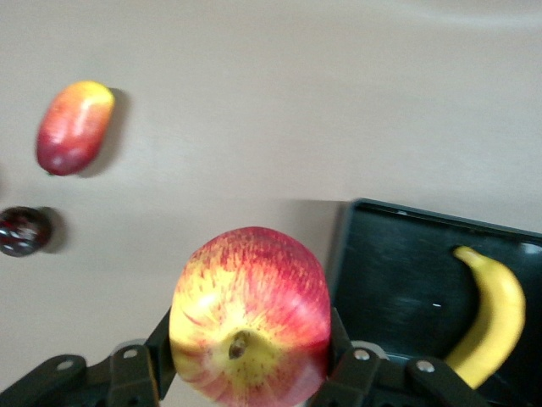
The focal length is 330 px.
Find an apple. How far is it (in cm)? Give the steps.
Pixel: (251, 314)
Endpoints: (170, 316), (329, 316)
Span in pixels = 329 - 170 = 159 px
True span ≈ 6.2 cm
Depth = focal length · true span / span in pixels = 330 · 6.2 / 159 = 12.9 cm
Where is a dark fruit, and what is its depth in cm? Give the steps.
Pixel: (25, 228)
Endpoints: (26, 207), (26, 255)
Span in pixels = 255 - 207 = 48 px
True span ≈ 5.8 cm
Depth = focal length · true span / span in pixels = 330 · 5.8 / 48 = 39.9 cm
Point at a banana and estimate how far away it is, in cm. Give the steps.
Pixel: (492, 337)
Endpoints: (481, 383), (491, 259)
Span in pixels = √((491 - 481)² + (383 - 259)²) = 124 px
True span ≈ 15.0 cm
Depth = focal length · true span / span in pixels = 330 · 15.0 / 124 = 39.9 cm
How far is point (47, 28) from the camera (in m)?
0.404
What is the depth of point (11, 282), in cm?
43.7
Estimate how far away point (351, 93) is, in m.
0.400
